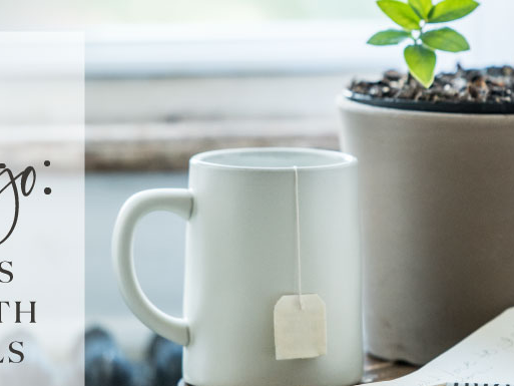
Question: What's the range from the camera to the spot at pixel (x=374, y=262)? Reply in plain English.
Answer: It's 71.7cm away.

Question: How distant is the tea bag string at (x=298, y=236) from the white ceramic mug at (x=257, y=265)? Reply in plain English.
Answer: I get 2.3cm.

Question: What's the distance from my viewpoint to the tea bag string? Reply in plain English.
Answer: It's about 62.9cm away.

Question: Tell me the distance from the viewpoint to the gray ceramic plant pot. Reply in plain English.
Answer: Somewhere near 68.1cm.

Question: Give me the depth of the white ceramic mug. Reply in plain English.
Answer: Maybe 63.0cm.

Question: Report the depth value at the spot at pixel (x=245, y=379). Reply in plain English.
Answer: 64.1cm from the camera.

